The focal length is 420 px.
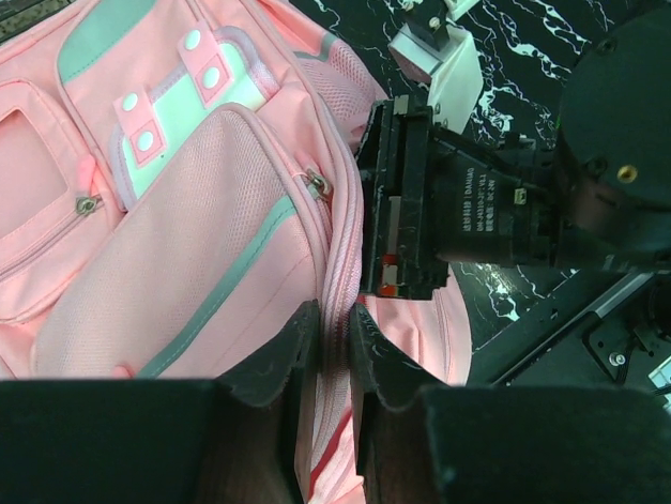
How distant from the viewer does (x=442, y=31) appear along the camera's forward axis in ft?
0.684

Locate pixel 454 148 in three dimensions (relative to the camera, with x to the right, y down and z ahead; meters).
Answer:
(0.055, -0.048, 0.194)

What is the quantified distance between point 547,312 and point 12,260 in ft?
1.521

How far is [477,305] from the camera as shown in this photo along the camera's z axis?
0.423m

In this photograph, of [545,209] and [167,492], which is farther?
[545,209]

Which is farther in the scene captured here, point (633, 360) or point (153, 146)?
point (633, 360)

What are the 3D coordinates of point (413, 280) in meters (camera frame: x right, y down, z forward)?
(0.036, 0.013, 0.192)

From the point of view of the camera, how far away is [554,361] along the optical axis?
0.420 m

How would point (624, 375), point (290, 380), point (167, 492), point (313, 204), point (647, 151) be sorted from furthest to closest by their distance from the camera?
point (624, 375)
point (313, 204)
point (647, 151)
point (290, 380)
point (167, 492)

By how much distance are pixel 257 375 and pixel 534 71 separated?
1.670 feet

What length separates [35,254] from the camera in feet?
0.892

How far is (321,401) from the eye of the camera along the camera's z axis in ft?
0.427

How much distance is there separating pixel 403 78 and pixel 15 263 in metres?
0.387

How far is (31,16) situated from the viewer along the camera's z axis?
14.53 inches

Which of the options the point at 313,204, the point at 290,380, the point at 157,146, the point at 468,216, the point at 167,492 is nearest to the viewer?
the point at 167,492

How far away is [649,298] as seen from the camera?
1.414 feet

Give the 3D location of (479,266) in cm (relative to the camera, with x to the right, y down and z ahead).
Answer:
(14.9, 1.5, 42.9)

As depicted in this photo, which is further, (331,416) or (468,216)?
(468,216)

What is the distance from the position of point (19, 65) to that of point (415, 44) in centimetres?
27.6

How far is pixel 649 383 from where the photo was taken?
0.422 meters

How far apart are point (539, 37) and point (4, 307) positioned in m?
0.568

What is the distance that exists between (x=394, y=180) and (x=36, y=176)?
0.838ft

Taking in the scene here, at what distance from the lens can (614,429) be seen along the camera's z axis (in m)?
0.032
